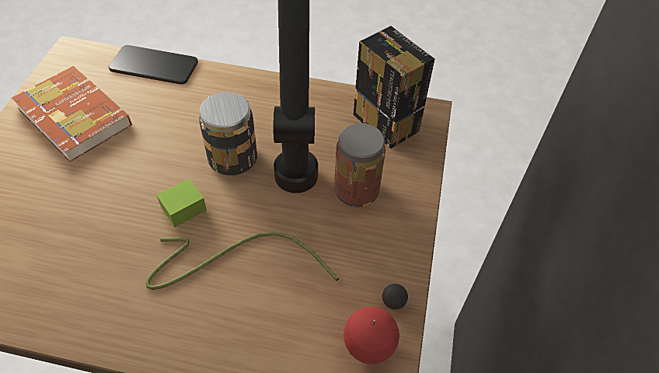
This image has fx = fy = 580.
**Which one is less deep in the scene, the book at (72,113) or the ball at (395,296)? Use a full sentence.**
Between the book at (72,113) and the ball at (395,296), the one closer to the camera is the ball.

**Find the depth of pixel (379,287). Use cm. Use a full sentence.**
The camera depth at pixel (379,287) is 81.3 cm.

**From where this photo was taken, how far away is the jar at (228,133)? Use cm. Use a full sentence.**
The photo places the jar at (228,133) at a depth of 85.1 cm.

**Depth reading at pixel (78,153)? Use cm. Use a full sentence.**
Pixel (78,153) sits 94.3 cm from the camera.

**Which is closer: pixel (195,38), the phone at (154,64)? Use a full sentence.**
Comparing pixel (195,38) and the phone at (154,64), the smaller distance from the camera belongs to the phone at (154,64).

**Please report the distance between the lens and pixel (312,28). Use cm. Use a full sentence.**
The camera is separated from pixel (312,28) by 260.0 cm.

**Guess how far pixel (408,98) is from the lens. Use cm. Use a full sentence.**
The camera depth at pixel (408,98) is 89.7 cm.

**Can you measure the book at (72,113) to the ball at (395,296)? Use cm. Use a full sentence.**
The straight-line distance between the book at (72,113) and the ball at (395,296) is 62.1 cm.

